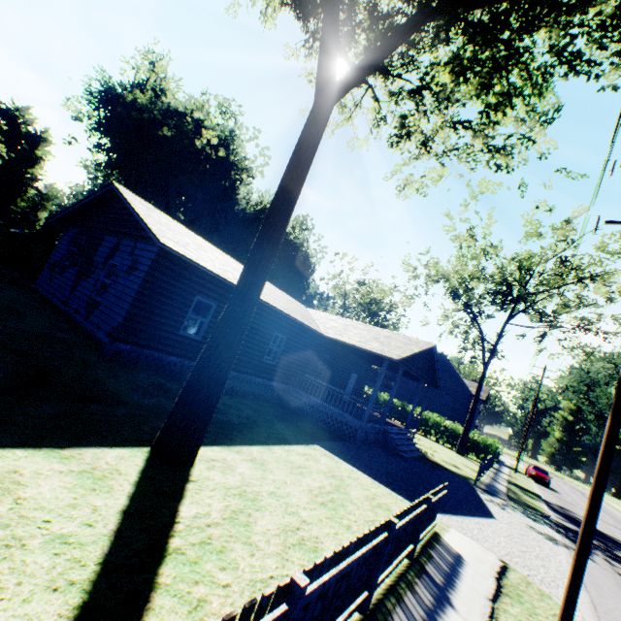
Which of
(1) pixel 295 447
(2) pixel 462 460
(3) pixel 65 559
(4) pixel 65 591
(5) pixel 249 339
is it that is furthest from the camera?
(2) pixel 462 460

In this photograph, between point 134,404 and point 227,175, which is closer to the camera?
point 134,404

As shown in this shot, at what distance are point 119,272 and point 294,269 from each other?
1701 inches

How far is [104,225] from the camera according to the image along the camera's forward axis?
13.8 meters

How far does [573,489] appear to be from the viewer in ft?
149

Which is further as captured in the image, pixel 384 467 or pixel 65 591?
pixel 384 467

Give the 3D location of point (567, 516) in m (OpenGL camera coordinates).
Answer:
(16.07, -12.91, -19.44)

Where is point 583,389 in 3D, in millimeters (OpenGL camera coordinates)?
(68286, -19770, -77625)

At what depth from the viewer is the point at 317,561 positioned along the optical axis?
285 cm

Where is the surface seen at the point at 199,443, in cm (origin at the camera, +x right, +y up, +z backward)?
(-232, -278, -648)

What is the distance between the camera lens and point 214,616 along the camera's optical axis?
134 inches

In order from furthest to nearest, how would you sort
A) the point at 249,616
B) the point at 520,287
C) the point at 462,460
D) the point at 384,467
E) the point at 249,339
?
the point at 520,287 > the point at 462,460 > the point at 249,339 > the point at 384,467 > the point at 249,616

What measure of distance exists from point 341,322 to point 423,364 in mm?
6048

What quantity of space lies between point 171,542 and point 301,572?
256 centimetres

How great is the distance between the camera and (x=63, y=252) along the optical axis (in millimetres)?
15430

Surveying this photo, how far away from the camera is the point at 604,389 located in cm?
5991

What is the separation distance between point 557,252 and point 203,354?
95.1 ft

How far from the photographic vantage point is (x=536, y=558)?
30.5 feet

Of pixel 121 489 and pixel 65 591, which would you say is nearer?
pixel 65 591

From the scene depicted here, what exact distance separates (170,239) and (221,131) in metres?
39.8

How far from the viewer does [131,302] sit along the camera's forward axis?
1019cm

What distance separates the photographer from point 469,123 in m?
11.1

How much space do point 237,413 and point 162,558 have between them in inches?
316
